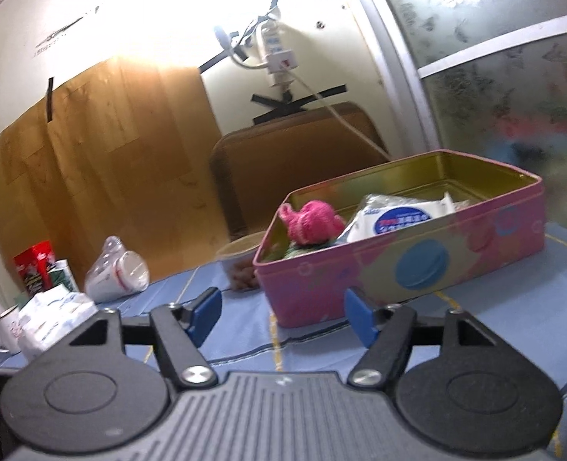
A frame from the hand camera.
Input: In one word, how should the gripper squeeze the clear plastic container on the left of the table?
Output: Gently
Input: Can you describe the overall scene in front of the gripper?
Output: The gripper faces a table with a blue covering, where an open box holds several items. More packs and containers sit to the left. Behind them are a brown chair back, a wooden panel and a pale wall.
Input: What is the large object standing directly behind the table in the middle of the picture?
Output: It is the rounded back of a brown chair.
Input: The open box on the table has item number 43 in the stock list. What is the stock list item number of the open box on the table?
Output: The open box is item number 43 in the stock list.
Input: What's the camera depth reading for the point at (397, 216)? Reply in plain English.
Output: Roughly 0.280 m from the viewpoint.
